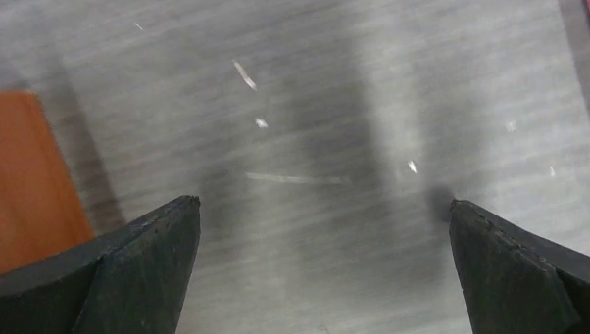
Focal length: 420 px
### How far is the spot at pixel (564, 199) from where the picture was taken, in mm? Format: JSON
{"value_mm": 142}

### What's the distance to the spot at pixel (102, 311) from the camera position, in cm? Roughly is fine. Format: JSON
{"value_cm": 9}

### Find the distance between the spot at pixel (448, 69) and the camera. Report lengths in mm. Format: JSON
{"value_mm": 139}

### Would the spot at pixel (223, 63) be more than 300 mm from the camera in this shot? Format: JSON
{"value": false}

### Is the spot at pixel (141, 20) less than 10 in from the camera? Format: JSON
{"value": true}

